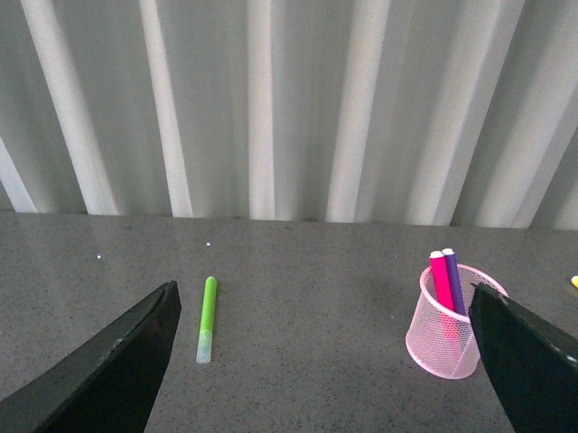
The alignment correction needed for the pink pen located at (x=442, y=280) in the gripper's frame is 15 centimeters to the right and 17 centimeters down.
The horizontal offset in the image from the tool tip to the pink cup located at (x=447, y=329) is 15 centimeters to the right.
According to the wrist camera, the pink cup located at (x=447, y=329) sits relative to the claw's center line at 21 centimeters down.
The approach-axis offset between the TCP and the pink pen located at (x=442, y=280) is 22 centimeters.
